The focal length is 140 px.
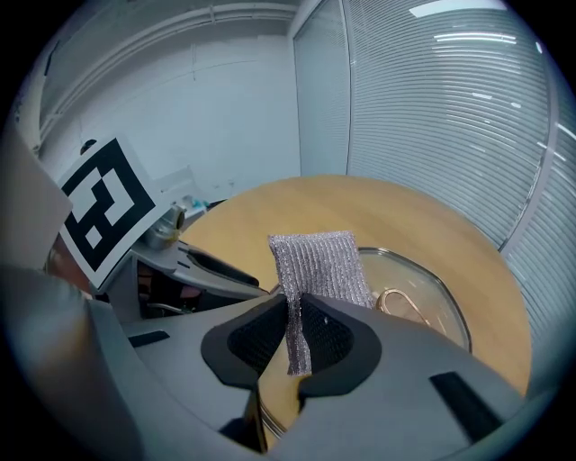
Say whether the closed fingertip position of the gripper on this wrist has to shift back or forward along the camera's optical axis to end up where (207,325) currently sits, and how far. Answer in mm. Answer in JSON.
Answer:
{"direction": "back", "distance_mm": 55}

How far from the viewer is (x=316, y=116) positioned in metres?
1.112

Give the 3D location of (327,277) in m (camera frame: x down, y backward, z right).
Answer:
(0.043, -0.118, 0.031)

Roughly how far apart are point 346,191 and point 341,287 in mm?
458

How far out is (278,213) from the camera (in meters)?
0.376

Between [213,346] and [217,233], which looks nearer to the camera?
[213,346]

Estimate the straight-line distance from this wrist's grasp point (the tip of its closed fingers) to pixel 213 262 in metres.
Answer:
0.095

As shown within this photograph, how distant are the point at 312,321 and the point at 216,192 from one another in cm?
240.7

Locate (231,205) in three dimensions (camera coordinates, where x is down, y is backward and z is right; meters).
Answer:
(-0.086, -0.443, -0.214)

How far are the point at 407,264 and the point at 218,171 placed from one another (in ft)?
7.536

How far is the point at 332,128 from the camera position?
0.967m

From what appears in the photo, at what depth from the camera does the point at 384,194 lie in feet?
1.540

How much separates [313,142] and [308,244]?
1.563m

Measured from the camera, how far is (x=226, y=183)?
1946mm

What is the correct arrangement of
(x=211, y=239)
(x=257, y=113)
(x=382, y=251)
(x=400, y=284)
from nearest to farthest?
(x=400, y=284), (x=382, y=251), (x=211, y=239), (x=257, y=113)

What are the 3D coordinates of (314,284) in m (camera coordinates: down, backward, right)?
(0.049, -0.118, 0.019)

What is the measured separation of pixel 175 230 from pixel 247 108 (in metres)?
2.063

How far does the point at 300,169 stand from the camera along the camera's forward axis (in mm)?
1931

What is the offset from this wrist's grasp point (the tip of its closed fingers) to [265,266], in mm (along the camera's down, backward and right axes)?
(10, -127, -43)

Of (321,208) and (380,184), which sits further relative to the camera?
(380,184)

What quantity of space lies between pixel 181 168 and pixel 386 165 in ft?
4.829

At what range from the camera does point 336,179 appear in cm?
61.1

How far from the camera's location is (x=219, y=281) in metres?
0.098

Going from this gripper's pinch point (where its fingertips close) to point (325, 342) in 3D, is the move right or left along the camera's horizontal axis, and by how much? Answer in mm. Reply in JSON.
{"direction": "right", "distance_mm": 27}

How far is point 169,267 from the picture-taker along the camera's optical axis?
65 millimetres

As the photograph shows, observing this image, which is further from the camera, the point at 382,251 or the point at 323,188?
the point at 323,188

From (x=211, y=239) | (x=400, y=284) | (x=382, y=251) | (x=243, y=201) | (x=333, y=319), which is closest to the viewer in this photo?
(x=333, y=319)
